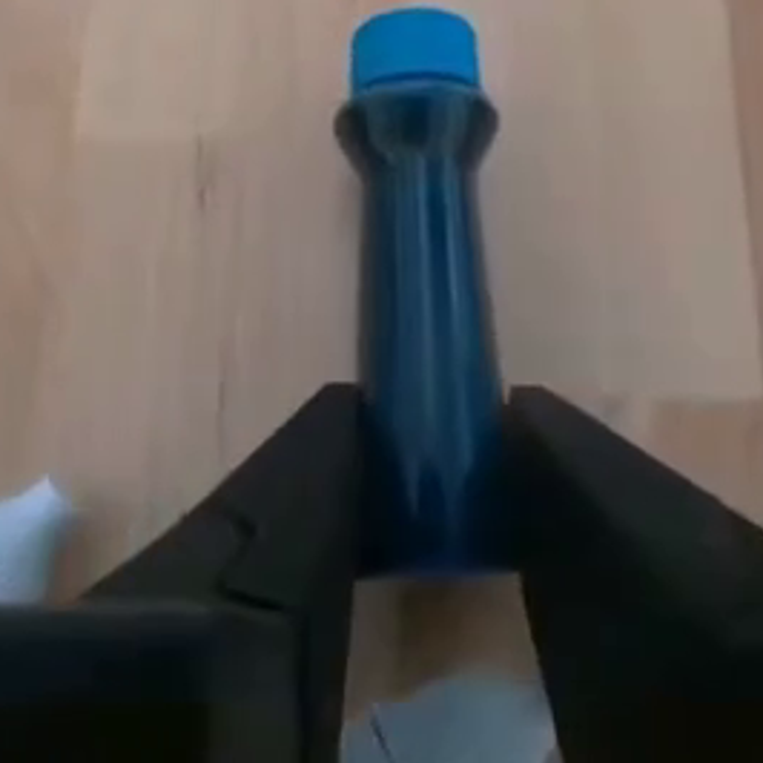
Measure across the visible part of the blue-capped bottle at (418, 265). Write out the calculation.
Real size ≈ 6.4 cm
Edge pixels: (413, 9), (425, 568)
Apparent size = sqrt((425 - 413)^2 + (568 - 9)^2) = 559 px
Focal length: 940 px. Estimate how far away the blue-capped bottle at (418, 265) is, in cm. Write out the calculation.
Depth = focal length * real size / apparent size = 940 * 6.4 / 559 = 10.8 cm
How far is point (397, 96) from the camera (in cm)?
10.8
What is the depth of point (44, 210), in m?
0.123
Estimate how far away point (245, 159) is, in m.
0.125
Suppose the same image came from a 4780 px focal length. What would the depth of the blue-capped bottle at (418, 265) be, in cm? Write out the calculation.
Depth = focal length * real size / apparent size = 4780 * 6.4 / 559 = 54.7 cm
